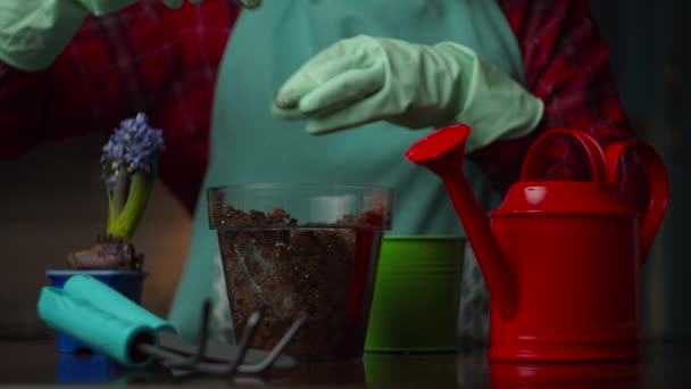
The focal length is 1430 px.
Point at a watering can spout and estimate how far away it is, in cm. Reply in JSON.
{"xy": [467, 210], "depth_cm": 119.3}
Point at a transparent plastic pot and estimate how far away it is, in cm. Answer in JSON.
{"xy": [302, 261], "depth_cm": 121.2}
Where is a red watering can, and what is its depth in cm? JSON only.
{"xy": [556, 250], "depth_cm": 120.6}
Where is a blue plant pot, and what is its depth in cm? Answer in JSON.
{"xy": [109, 279], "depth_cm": 135.7}
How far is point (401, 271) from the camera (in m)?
1.336
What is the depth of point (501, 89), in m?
1.573
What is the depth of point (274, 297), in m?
1.215
